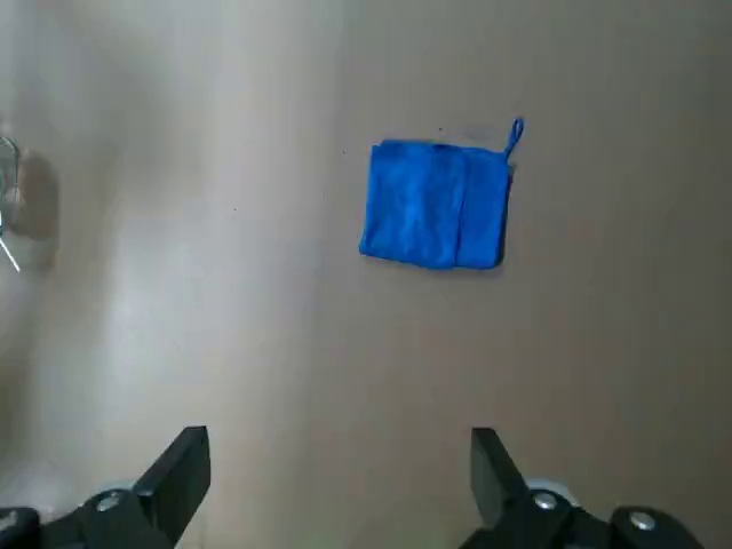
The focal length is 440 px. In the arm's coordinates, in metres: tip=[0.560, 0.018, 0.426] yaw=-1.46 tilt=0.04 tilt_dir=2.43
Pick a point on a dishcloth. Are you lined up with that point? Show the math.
Dishcloth: pixel (437, 206)
Spot straight below the gripper: (371, 272)
Error right in the image ≈ 0.084 m
Error up in the image ≈ 0.083 m
Image right, in the arm's axes = (cos(yaw), sin(yaw)) = (cos(-1.46), sin(-1.46)) = (0.111, -0.994)
Image up, in the arm's axes = (-sin(yaw), cos(yaw)) = (0.994, 0.111)
Move = error right * image right + error up * image up = 0.084 * (0.111, -0.994) + 0.083 * (0.994, 0.111) = (0.092, -0.074) m
Target = tip + move = (0.560, 0.018) + (0.092, -0.074) = (0.652, -0.056) m
Distance to move = sqrt(0.092^2 + (-0.074)^2) = 0.118 m
Lined up (within 0.02 m)? 0.118 >= 0.02, so no
